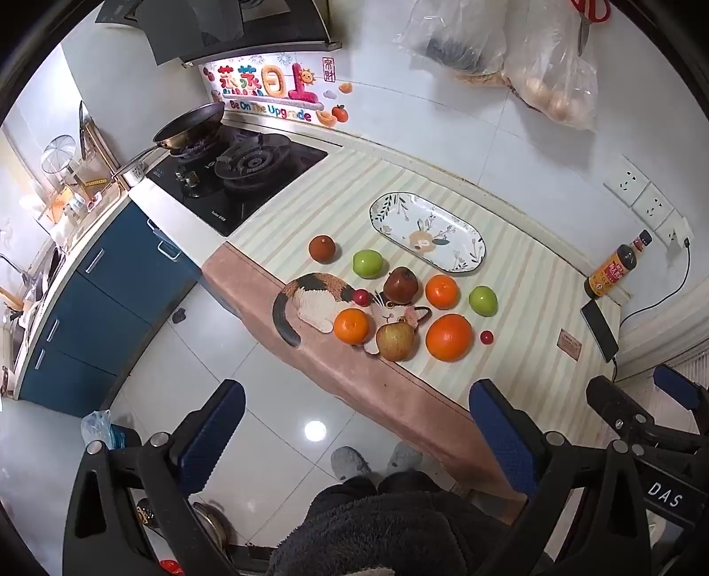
Determine whether the point at (412, 453) is positioned farther from the camera than the point at (295, 255). Write 1 for yes and 0 for no.
1
Depth of the point at (587, 354) from the viewer?
About 17.9 in.
Tell me how far it is between the point at (285, 149) and the point at (532, 279).
About 29.5 in.
How far is the point at (453, 201) from me, looking through this camera?
About 25.5 in.
Let me know the depth of the point at (532, 279).
About 21.4 in.
Could you check which is nearer to the camera, the point at (285, 149) or the point at (548, 437)?
The point at (548, 437).
